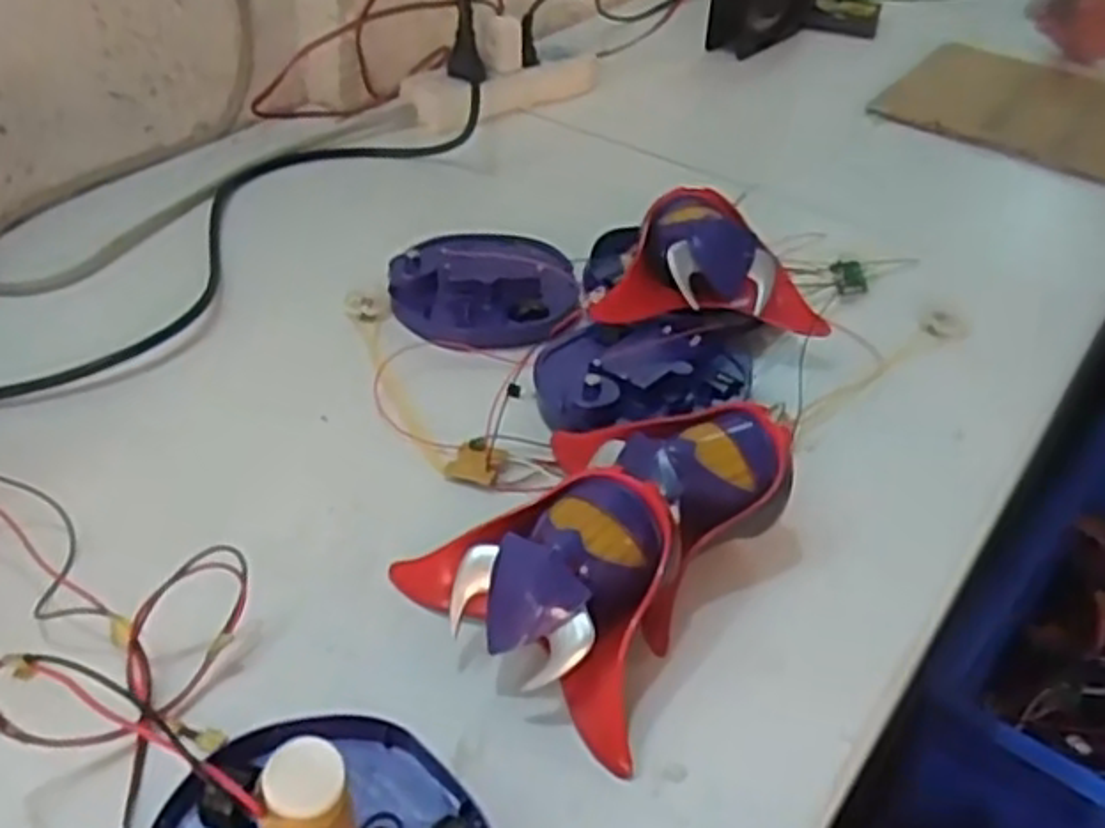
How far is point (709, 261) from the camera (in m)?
0.561
